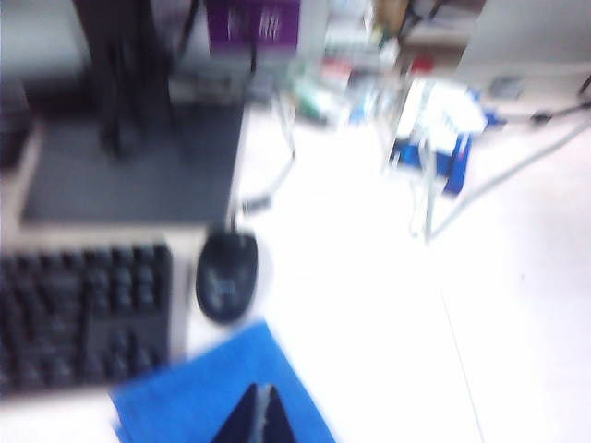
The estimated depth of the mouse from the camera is 0.41 metres.
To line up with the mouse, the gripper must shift left.
